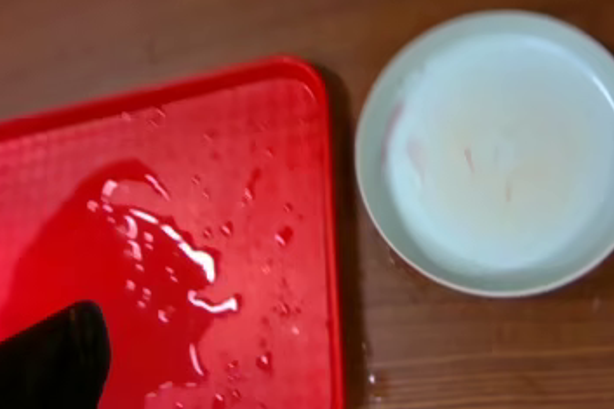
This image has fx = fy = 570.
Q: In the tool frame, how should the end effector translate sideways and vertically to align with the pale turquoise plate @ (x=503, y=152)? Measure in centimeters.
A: right 8.4, then down 10.4
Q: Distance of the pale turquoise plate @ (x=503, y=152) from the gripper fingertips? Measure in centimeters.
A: 29.7
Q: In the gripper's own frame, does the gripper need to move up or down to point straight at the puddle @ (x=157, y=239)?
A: down
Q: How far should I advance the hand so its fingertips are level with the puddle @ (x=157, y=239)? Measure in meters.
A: 0.297
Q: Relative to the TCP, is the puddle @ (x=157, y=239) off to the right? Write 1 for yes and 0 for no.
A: 0
